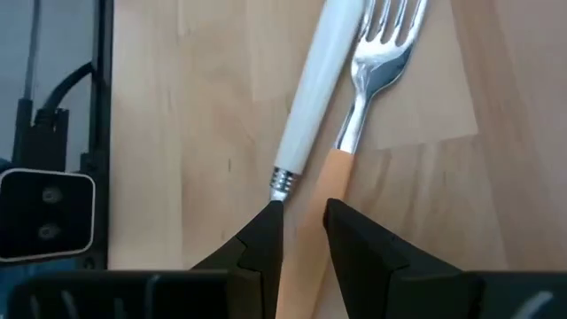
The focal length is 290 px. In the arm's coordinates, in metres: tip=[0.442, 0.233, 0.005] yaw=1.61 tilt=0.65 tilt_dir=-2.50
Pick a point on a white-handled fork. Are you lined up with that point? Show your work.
White-handled fork: at (314, 89)
Spot straight below the gripper: (312, 209)
Offset right in the image ≈ 0.004 m
Offset up in the image ≈ 0.047 m
Image right, in the arm's axes = (cos(yaw), sin(yaw)) = (cos(1.61), sin(1.61)) = (-0.039, 0.999)
Image up, in the arm's axes = (-sin(yaw), cos(yaw)) = (-0.999, -0.039)
Move = offset right × image right + offset up × image up = 0.004 × (-0.039, 0.999) + 0.047 × (-0.999, -0.039) = (-0.047, 0.002) m
New position = tip + move = (0.442, 0.233) + (-0.047, 0.002) = (0.395, 0.235) m
Length of the move = √((-0.047)² + 0.002²) = 0.047 m
Lined up (within 0.02 m)? 0.047 ≥ 0.02, so no
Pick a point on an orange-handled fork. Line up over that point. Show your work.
Orange-handled fork: at (341, 146)
Spot straight below the gripper: (312, 209)
Offset right in the image ≈ 0.012 m
Offset up in the image ≈ 0.024 m
Image right, in the arm's axes = (cos(yaw), sin(yaw)) = (cos(1.61), sin(1.61)) = (-0.039, 0.999)
Image up, in the arm's axes = (-sin(yaw), cos(yaw)) = (-0.999, -0.039)
Move = offset right × image right + offset up × image up = 0.012 × (-0.039, 0.999) + 0.024 × (-0.999, -0.039) = (-0.024, 0.011) m
New position = tip + move = (0.442, 0.233) + (-0.024, 0.011) = (0.418, 0.244) m
Length of the move = √((-0.024)² + 0.011²) = 0.026 m
Lined up before the move (within 0.02 m)? 0.026 ≥ 0.02, so no
